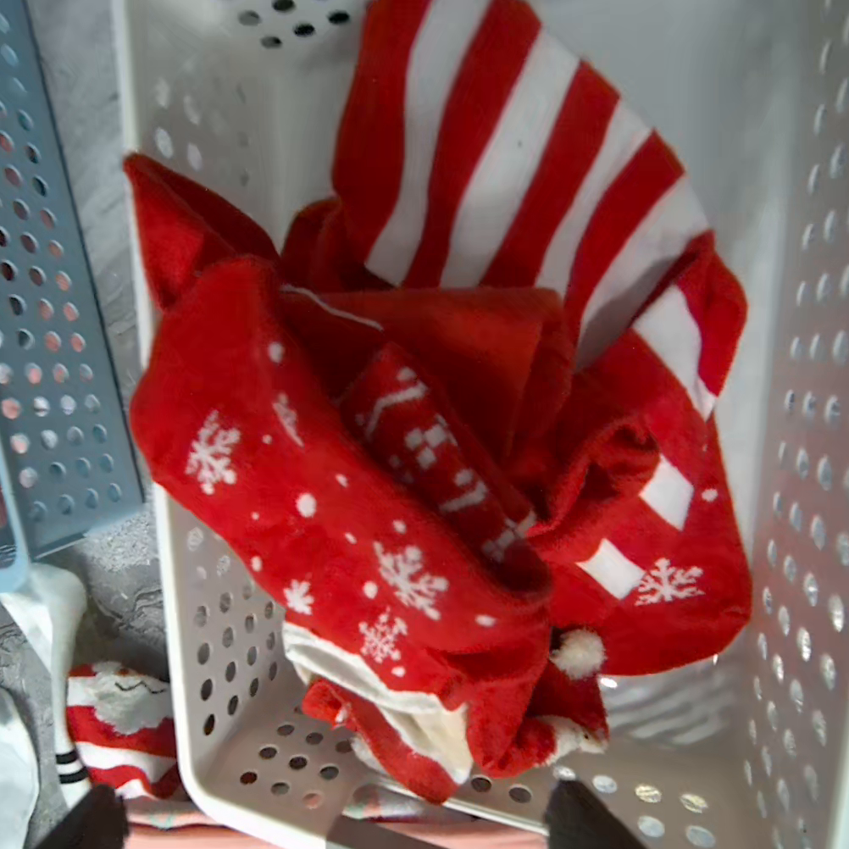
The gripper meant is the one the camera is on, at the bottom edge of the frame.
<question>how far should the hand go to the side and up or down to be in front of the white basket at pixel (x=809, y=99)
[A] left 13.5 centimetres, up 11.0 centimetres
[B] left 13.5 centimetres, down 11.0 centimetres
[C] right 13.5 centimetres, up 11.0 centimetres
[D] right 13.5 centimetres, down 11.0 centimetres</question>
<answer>[C]</answer>
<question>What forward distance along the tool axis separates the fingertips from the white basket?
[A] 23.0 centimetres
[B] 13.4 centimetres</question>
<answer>[B]</answer>
